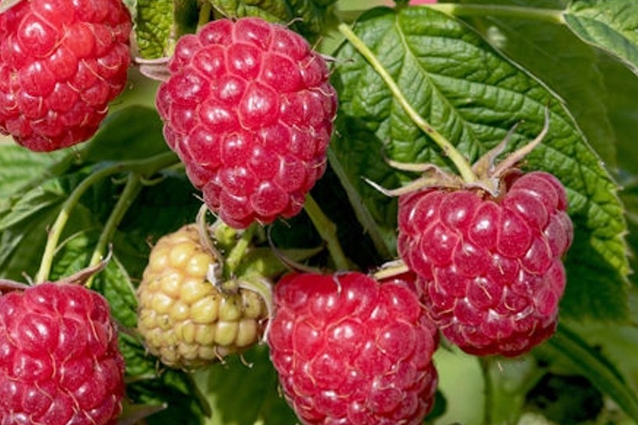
Side to side, the width of the red raspberry @ (247, 116) is about 2 cm.
In camera coordinates, the green stem @ (407, 104) has a depth of 32 cm.
Seen from the camera, the red raspberry @ (247, 116) lies at a depth of 30 cm.
